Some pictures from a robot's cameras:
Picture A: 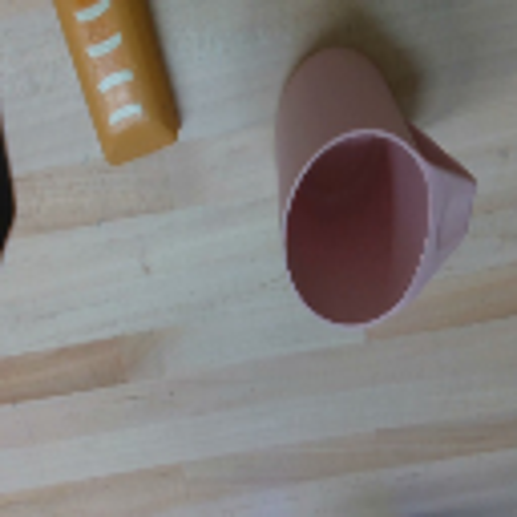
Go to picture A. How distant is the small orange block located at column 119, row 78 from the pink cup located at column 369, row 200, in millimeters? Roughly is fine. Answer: 157
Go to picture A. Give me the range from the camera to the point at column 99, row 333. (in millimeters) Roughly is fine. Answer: 369
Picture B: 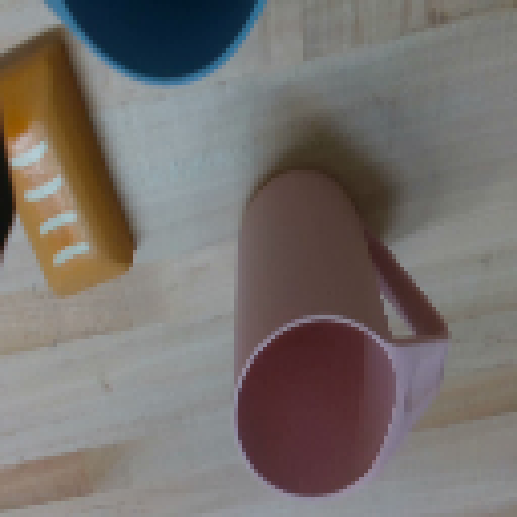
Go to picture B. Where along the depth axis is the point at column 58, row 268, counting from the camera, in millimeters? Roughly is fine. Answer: 262
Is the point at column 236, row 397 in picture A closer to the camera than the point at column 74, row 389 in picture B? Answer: no
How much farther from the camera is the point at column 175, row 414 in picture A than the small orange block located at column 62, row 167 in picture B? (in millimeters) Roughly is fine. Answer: 156
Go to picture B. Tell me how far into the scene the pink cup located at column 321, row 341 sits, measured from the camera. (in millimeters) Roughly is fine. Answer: 283
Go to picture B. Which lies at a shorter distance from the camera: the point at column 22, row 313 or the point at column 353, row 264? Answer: point at column 353, row 264
